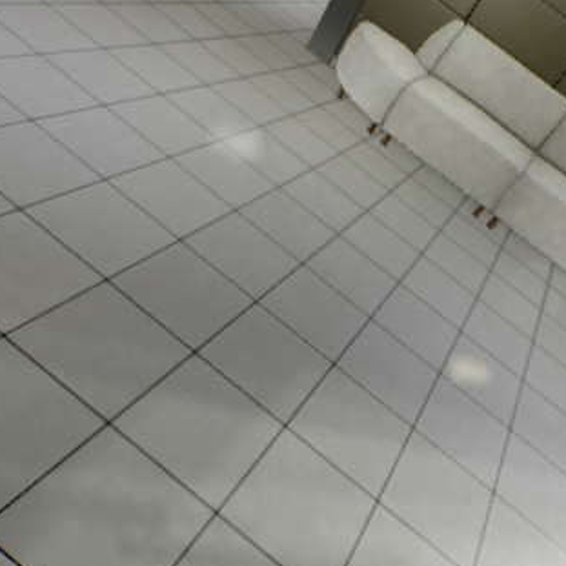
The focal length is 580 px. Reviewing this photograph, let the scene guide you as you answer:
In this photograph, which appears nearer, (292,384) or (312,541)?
(312,541)

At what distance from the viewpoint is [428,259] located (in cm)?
405

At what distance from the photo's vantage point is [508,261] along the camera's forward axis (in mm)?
4631

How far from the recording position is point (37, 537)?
1869 mm

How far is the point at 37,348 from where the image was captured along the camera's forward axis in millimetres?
2310

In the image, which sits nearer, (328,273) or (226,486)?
(226,486)

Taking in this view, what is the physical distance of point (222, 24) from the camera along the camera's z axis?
5346 millimetres

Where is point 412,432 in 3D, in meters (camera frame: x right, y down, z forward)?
(0.65, 0.73, 2.80)

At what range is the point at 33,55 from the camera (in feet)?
12.0

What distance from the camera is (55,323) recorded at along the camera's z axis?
2.42 metres

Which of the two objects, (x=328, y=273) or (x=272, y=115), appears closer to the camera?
(x=328, y=273)

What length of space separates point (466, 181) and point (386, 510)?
3.21m

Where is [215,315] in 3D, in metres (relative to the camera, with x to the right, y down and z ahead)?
(-0.29, 0.15, 2.80)

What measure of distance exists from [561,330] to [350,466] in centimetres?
254

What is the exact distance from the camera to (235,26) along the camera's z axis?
5.46 metres

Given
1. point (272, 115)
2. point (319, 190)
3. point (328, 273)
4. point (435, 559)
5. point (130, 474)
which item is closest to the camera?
point (130, 474)

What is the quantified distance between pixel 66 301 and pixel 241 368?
0.76 metres

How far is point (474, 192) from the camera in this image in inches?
189

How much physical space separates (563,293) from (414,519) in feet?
9.92

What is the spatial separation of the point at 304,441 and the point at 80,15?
3.40 meters

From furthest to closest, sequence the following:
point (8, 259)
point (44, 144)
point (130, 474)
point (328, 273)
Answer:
point (328, 273) → point (44, 144) → point (8, 259) → point (130, 474)

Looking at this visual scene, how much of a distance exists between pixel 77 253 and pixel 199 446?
1035 millimetres

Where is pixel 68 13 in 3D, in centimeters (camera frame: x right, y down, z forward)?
(-142, -183, 419)
